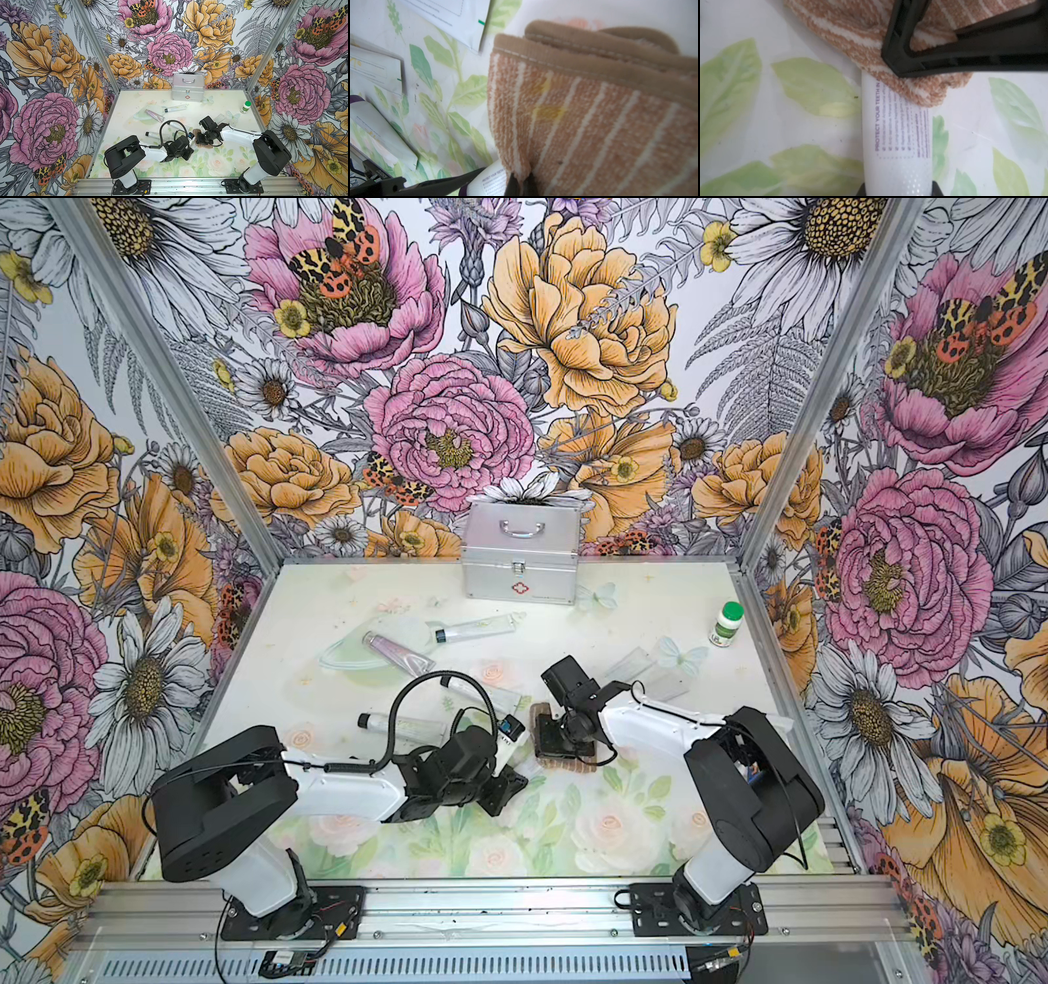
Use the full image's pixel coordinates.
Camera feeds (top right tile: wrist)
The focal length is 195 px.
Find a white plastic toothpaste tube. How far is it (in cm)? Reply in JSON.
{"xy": [896, 151], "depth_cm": 8.3}
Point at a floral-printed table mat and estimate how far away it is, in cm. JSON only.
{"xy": [719, 111], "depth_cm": 8.7}
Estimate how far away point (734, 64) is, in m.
0.093
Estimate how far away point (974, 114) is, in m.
0.123
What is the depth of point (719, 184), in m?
0.082
